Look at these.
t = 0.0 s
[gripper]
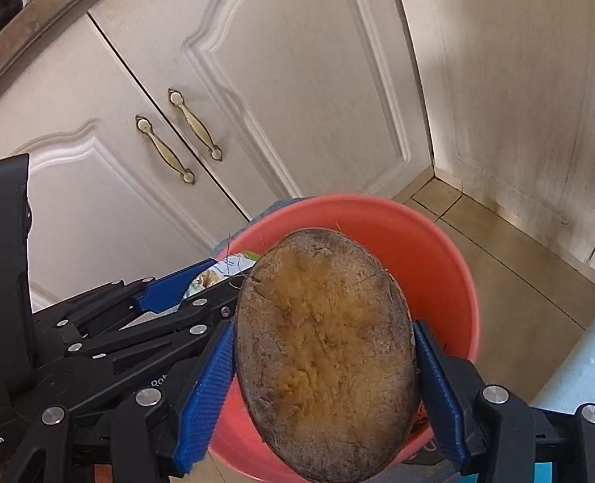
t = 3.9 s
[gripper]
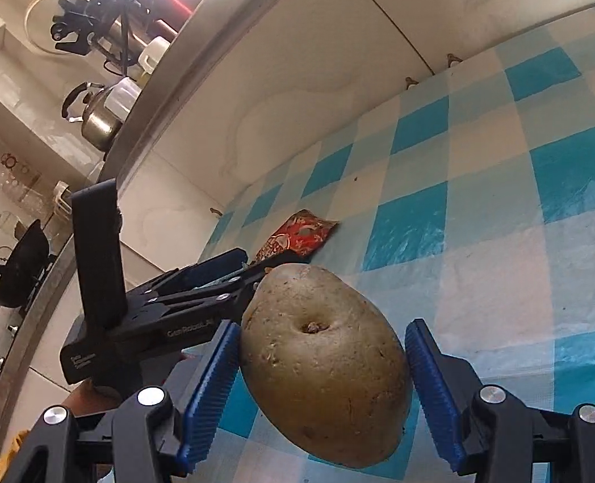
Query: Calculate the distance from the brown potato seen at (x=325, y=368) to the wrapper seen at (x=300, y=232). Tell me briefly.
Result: Around 18.2 cm.
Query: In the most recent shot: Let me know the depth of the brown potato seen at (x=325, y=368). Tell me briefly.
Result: Depth: 9.8 cm.
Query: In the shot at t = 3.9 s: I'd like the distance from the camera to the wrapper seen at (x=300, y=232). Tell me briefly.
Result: Somewhere near 27.5 cm.
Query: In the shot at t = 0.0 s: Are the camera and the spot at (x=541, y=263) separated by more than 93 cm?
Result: No.
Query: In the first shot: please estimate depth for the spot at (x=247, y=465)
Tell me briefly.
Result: About 19.0 cm.
